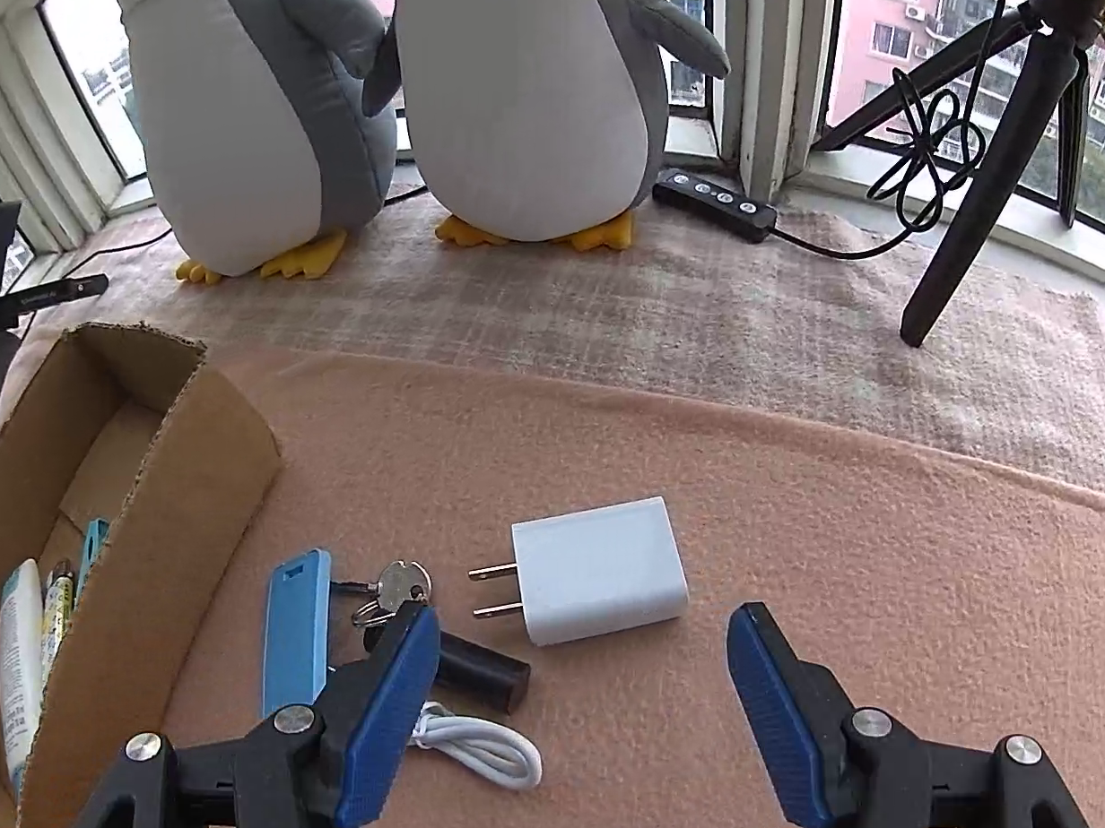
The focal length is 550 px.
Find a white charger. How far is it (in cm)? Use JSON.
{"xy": [596, 571], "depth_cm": 15.3}
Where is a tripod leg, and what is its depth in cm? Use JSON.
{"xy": [1009, 162], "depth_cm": 14.5}
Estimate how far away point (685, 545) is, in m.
0.177
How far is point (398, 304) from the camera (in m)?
0.255
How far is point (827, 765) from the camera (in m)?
0.064
